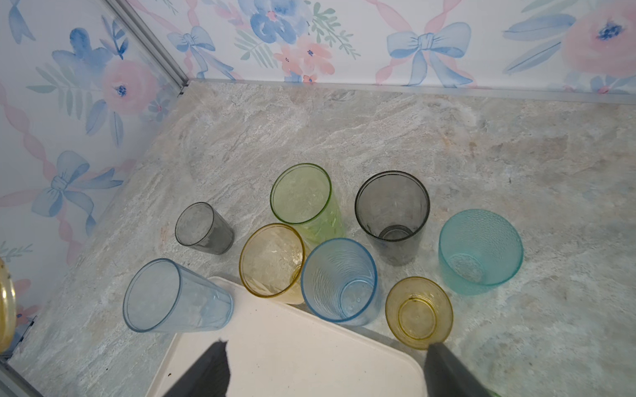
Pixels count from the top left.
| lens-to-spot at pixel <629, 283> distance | 0.329 m |
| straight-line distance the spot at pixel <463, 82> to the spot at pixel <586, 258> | 0.350 m |
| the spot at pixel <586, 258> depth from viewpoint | 0.353 m |
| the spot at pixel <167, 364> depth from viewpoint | 0.458 m |
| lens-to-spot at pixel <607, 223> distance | 0.363 m |
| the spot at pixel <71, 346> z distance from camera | 0.532 m |
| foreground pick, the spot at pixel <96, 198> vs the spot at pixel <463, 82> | The spot at pixel <463, 82> |
